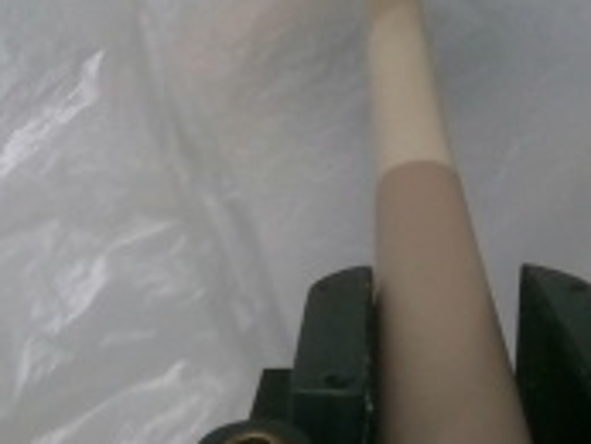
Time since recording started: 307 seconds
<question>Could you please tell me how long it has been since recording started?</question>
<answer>307 seconds</answer>
<question>What's farther from the viewpoint: the point at (x=568, y=442) or the point at (x=152, y=251)?</question>
<answer>The point at (x=152, y=251).</answer>
<question>Depth reading at the spot at (x=421, y=203), in metres?</question>
<answer>0.134 m.</answer>
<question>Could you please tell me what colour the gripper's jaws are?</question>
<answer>Very dark green, nearly black</answer>
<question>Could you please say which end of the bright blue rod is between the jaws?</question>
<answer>The rod isn't blue; it's beige and brown.</answer>
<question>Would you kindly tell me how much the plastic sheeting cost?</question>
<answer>I'm sorry, but I can't tell its price from a photo.</answer>
